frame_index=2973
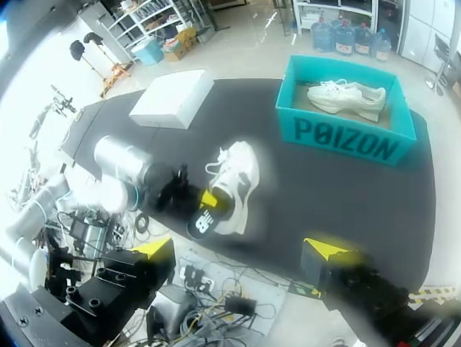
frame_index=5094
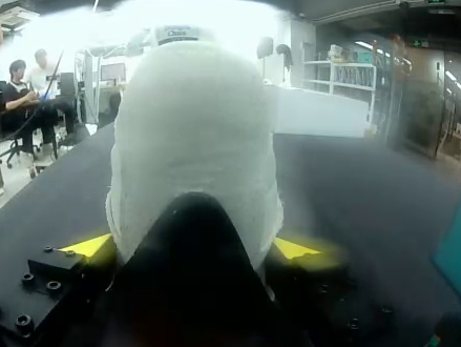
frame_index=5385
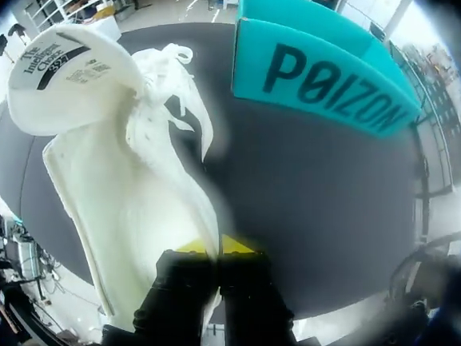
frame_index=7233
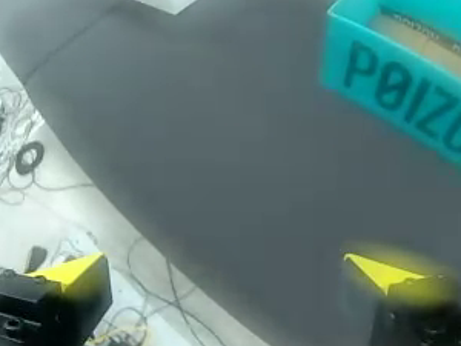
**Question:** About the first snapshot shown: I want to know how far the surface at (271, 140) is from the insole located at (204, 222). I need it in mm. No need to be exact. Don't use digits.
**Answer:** three hundred forty-five millimetres

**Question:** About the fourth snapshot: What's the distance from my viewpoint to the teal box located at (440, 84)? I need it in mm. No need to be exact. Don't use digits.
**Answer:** three hundred seventy-one millimetres

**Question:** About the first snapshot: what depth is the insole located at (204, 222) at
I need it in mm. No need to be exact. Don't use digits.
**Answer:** three hundred ninety-three millimetres

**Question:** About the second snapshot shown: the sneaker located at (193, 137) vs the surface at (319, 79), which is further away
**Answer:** the surface at (319, 79)

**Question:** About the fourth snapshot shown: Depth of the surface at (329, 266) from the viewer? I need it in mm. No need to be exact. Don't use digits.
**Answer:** four hundred twenty-one millimetres

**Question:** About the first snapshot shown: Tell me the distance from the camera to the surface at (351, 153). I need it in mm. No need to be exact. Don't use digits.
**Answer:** four hundred fifty-two millimetres

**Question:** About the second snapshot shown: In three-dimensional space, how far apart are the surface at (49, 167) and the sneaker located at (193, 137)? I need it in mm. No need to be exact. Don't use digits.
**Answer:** two hundred eighty-one millimetres

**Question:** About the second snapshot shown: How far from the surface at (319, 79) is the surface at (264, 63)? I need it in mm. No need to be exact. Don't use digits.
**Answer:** one thousand three hundred fourteen millimetres

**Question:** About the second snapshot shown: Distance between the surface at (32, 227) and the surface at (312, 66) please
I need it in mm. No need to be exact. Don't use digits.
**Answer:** five thousand five hundred forty-one millimetres

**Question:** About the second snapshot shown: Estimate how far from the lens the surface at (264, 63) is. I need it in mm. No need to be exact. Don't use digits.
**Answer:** four thousand four hundred eighty-three millimetres

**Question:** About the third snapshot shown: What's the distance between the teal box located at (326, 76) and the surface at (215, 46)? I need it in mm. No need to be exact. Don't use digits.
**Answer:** two hundred seventy-three millimetres

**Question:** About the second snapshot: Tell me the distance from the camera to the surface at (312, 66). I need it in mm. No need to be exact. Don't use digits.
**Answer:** four thousand five hundred sixty-six millimetres

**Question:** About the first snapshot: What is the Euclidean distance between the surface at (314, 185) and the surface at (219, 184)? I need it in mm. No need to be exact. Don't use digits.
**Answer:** two hundred seventy millimetres

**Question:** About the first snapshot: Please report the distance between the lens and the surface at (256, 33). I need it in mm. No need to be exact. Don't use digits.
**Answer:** two thousand three hundred thirty-eight millimetres

